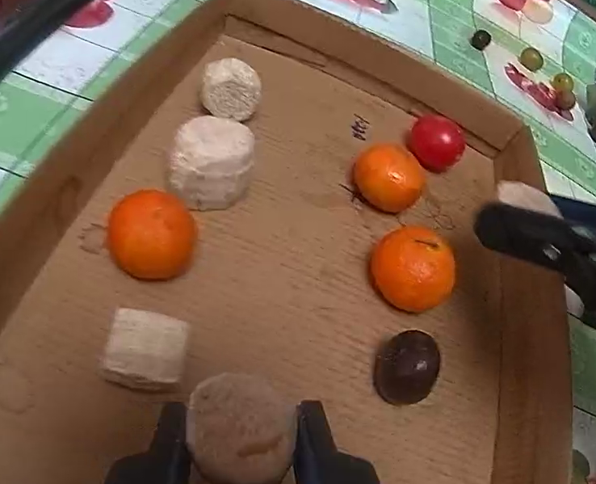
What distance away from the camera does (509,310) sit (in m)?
0.224

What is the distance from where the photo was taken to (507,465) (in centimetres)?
17.0

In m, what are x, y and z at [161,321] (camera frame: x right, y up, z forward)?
(-0.040, -0.023, 0.140)

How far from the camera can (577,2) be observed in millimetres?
1082

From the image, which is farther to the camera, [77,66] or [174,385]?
[77,66]

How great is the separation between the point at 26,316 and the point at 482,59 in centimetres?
43.2

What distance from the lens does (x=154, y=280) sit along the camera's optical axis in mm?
172

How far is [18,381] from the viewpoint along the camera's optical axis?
0.135 meters

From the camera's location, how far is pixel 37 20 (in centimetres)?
23.8

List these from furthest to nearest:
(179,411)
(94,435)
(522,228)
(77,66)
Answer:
(77,66) > (522,228) > (94,435) > (179,411)

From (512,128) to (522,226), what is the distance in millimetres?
150

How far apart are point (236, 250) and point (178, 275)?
26 millimetres

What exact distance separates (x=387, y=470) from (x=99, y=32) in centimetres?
26.8

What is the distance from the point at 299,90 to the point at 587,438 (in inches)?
9.52

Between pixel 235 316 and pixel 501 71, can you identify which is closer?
pixel 235 316

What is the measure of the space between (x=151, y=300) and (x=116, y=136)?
0.074 m

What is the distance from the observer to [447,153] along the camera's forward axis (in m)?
0.257

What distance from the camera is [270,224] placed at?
0.674 feet

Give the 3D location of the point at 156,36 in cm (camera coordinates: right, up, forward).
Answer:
(-8.1, 12.5, 27.1)

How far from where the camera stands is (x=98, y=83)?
23.1 centimetres

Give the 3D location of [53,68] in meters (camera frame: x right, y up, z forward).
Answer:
(-0.124, 0.094, 0.227)

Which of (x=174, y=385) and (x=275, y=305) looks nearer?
(x=174, y=385)

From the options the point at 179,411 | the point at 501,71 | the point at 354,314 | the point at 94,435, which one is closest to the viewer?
the point at 179,411
